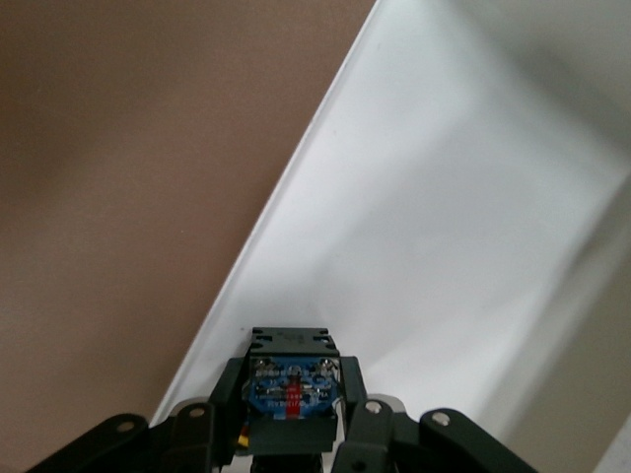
> Can you tell how far the surface at (494, 189) is from the camera (cm)? Digits only.
17.5
> what depth is the surface at (82, 334) at
Give it in cm. Digits only.
30.0
> How far does the surface at (307, 319) lie from the point of view of this shot (cm)? Digits only.
16.5
> How far is the surface at (38, 168) from me, looking through this camera (cm)? Digits only.
27.3
> Under 30 cm from the camera, the surface at (277, 269)? (Y/N)
Y.
> Which object has the greater depth, the surface at (466, 155) or the surface at (104, 366)?
surface at (104, 366)
